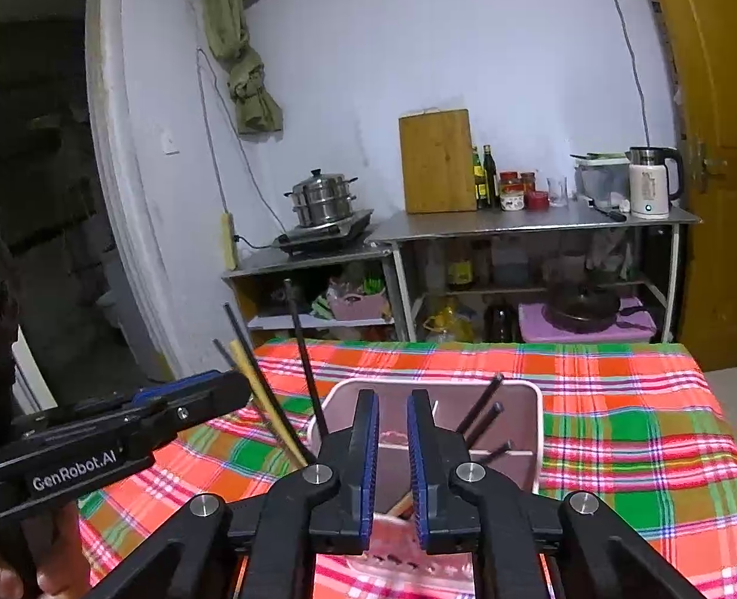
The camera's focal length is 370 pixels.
> Point <672, 503> — depth?
A: 0.70m
B: 0.37m
C: 0.20m
C
> How far away from the viewer does point <553, 91> sit?
A: 0.64m
B: 2.33m
C: 4.44m
D: 1.22m
D
> Could you estimate how far point <410, 11> is from the camera?
A: 0.84m
B: 1.25m
B
> Distance of point <383, 384> from camera < 0.2m?
A: No
B: Yes
A
> how much deeper in the frame is point <101, 318> than point <122, 317>
A: 1.34m
B: 0.69m
B
> What is the Euclidean distance between point <101, 318> and point <553, 91>?
A: 1.85m
B: 3.48m
C: 0.98m
B
> What's the depth of point <433, 31> in this frame?
A: 1.27m
B: 2.20m
A
